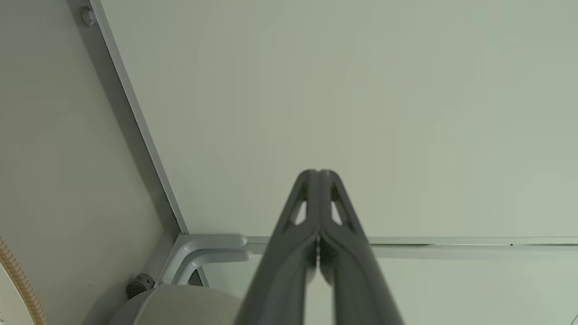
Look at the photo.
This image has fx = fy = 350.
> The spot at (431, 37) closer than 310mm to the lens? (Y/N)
N
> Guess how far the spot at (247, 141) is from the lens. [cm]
Approx. 74.7cm
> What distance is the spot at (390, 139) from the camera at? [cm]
Approx. 69.9cm
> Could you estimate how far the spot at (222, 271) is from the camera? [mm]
Approx. 993mm
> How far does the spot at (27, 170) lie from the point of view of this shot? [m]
Approx. 0.565m
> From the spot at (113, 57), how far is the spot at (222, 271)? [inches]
Approx. 24.5in
